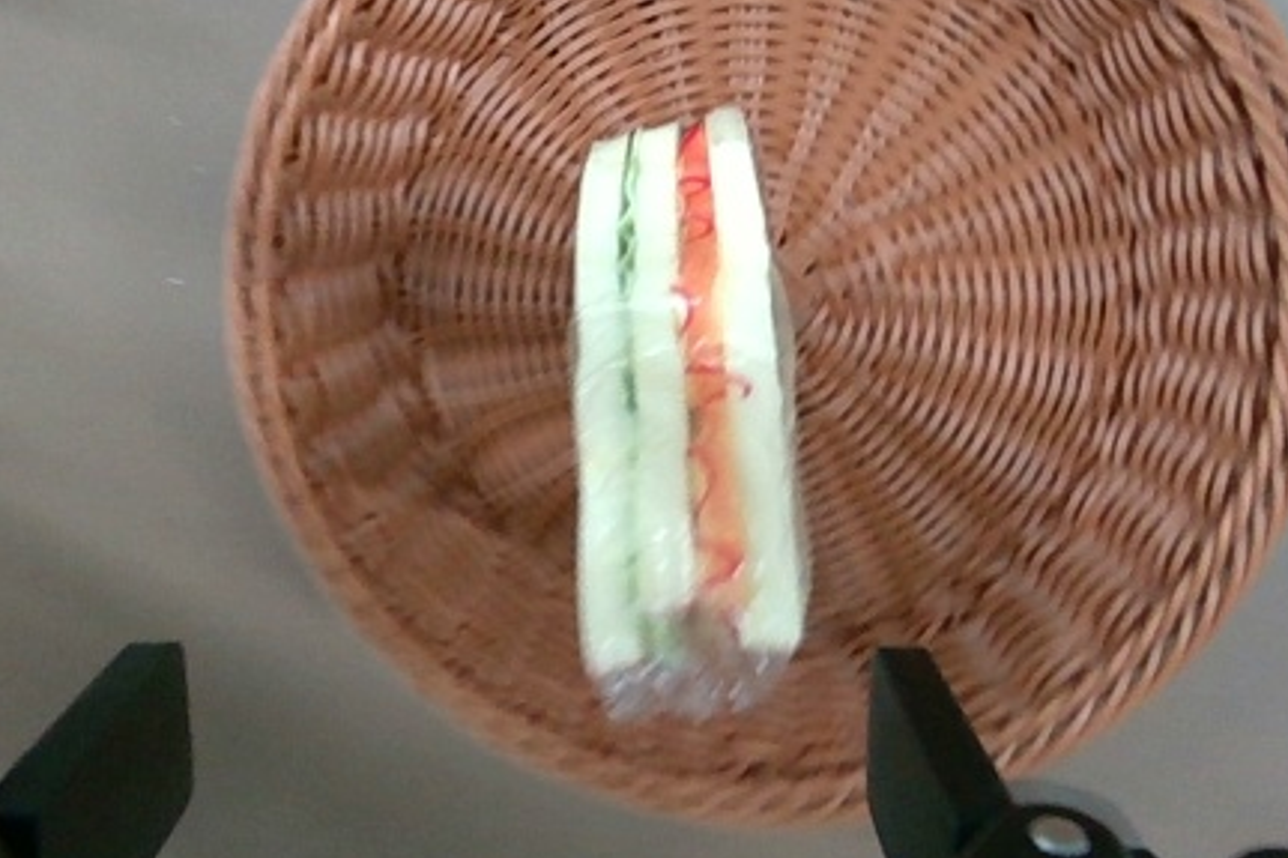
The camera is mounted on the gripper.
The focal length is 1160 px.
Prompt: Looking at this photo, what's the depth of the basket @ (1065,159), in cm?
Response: about 33 cm

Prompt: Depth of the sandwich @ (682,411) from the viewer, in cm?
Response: about 27 cm

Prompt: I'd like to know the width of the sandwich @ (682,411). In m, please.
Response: about 0.05 m

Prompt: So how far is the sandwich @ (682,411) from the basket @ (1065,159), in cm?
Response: about 14 cm

